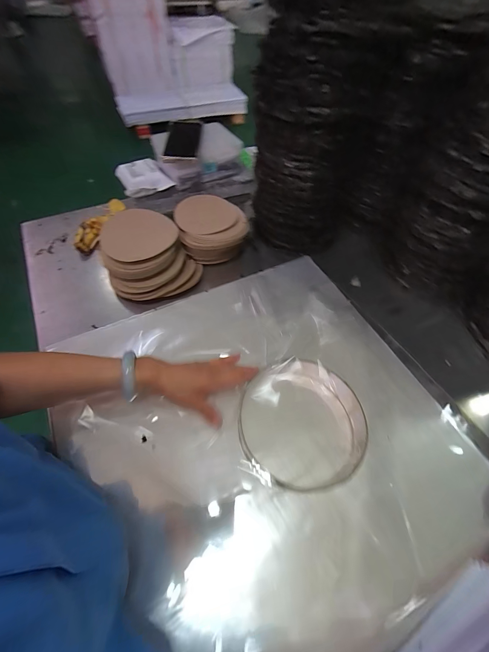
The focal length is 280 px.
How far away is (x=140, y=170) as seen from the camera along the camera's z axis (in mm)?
620

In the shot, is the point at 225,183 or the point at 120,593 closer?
the point at 120,593

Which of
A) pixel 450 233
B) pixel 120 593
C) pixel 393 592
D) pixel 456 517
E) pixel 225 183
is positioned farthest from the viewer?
pixel 225 183

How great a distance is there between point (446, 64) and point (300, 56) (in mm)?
264

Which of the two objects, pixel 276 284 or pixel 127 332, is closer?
pixel 127 332

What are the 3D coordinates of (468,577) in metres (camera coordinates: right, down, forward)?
(0.279, 0.312, 0.363)

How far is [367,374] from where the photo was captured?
20.11 inches

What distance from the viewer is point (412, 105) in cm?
50.6

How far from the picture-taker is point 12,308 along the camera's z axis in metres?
1.339

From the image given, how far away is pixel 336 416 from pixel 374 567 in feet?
0.619

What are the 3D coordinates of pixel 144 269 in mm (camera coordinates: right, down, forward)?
(-188, -108, 532)

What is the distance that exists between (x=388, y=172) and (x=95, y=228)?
26.50 inches

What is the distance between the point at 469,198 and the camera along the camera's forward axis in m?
0.452

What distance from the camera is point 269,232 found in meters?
0.639

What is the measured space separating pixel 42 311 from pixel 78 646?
50.5 cm

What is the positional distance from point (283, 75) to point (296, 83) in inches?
0.90

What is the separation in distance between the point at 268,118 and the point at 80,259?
1.567 ft

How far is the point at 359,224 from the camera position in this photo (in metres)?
0.706

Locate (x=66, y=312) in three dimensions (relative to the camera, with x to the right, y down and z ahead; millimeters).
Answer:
(-343, -28, 549)

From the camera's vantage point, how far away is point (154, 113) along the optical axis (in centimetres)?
207.3

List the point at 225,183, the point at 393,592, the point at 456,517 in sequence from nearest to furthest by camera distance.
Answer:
the point at 393,592, the point at 456,517, the point at 225,183

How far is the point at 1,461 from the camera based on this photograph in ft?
0.773

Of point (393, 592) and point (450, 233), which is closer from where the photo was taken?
point (393, 592)
